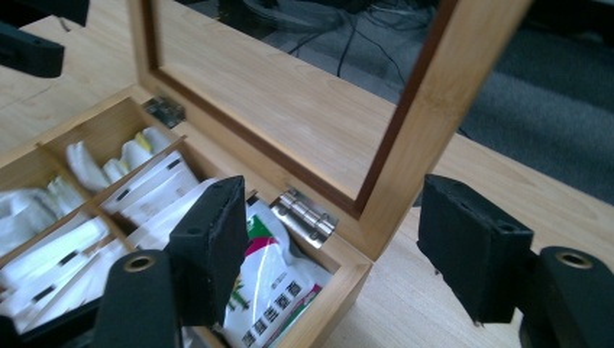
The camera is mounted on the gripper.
The lid hinge located at 299,213 is roughly 1.9 centimetres across.
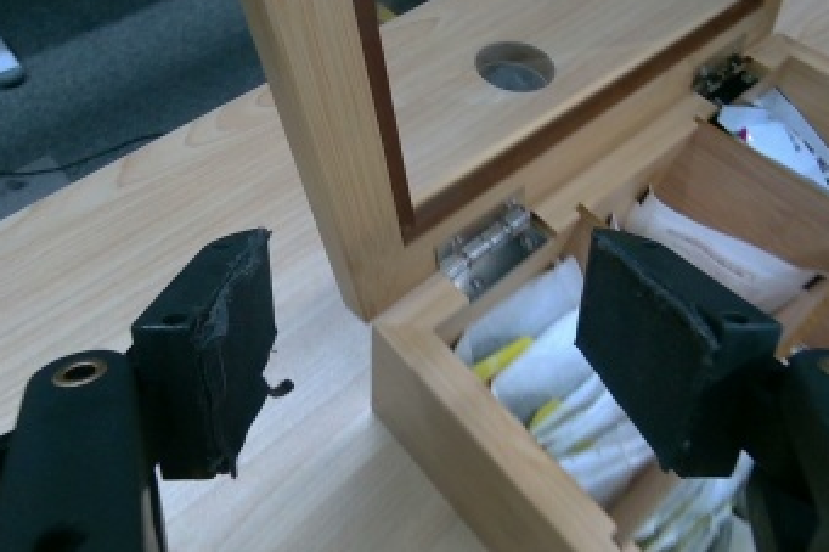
The hinge located at 480,256 is roughly 1.8 centimetres across.
